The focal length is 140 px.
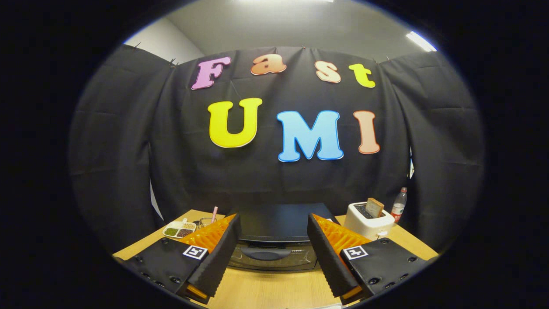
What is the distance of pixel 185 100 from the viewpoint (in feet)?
2.367

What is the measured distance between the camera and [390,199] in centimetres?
67.9

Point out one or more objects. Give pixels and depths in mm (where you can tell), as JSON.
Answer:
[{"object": "wooden table", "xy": [274, 291]}, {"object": "black toaster oven", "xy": [276, 225]}, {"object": "pink straw", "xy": [214, 213]}, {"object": "white pop-up toaster", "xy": [368, 221], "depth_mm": 309}, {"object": "plastic bottle", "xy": [399, 203]}, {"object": "dark handle", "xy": [266, 253]}]

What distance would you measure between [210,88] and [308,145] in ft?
2.328

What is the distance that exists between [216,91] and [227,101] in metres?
0.125

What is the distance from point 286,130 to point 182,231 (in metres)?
0.755

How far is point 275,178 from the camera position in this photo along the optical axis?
0.715 m

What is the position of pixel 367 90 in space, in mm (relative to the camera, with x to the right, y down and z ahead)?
(632, -508, 704)

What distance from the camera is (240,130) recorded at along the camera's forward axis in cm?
71.8

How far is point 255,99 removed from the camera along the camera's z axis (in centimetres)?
71.7

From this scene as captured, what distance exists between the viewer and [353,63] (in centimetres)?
70.1

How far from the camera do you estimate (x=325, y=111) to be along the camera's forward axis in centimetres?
71.3

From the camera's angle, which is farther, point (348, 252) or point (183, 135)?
point (183, 135)

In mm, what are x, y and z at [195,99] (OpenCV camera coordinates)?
(-503, -402, 721)

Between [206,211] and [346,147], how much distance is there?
92.6 centimetres

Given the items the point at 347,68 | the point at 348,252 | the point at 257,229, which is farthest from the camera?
the point at 347,68

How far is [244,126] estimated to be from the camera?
0.715 meters
